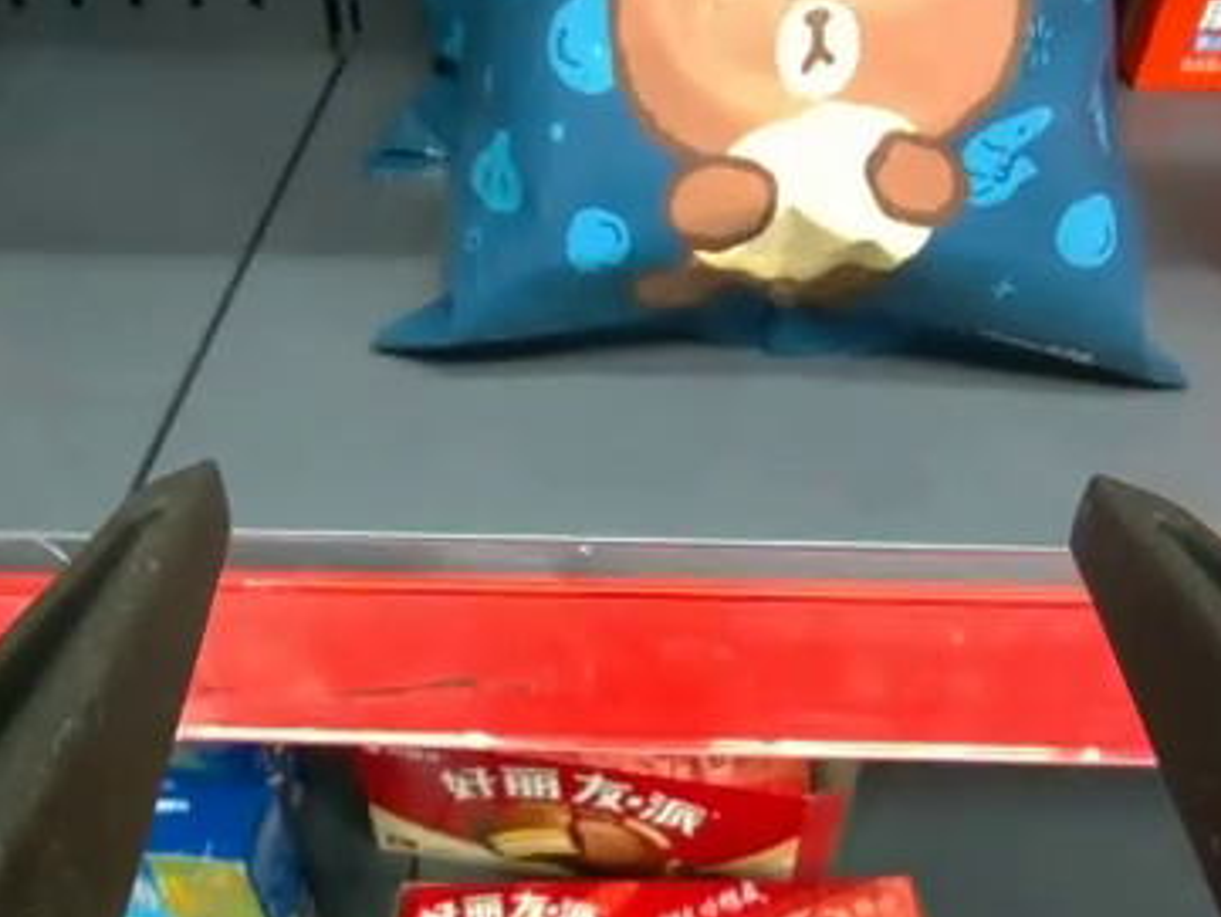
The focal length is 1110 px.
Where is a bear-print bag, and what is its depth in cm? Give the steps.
Pixel: (793, 164)
Edge pixels: (453, 130), (1119, 157)
Apparent size = √((1119 − 453)² + (157 − 130)²) = 667 px
Real size ≈ 15.0 cm
Distance = focal length × real size ÷ apparent size = 1110 × 15.0 ÷ 667 = 25.0 cm
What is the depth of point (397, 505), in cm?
24.5
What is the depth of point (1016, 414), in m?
0.261
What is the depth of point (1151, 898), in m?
0.591
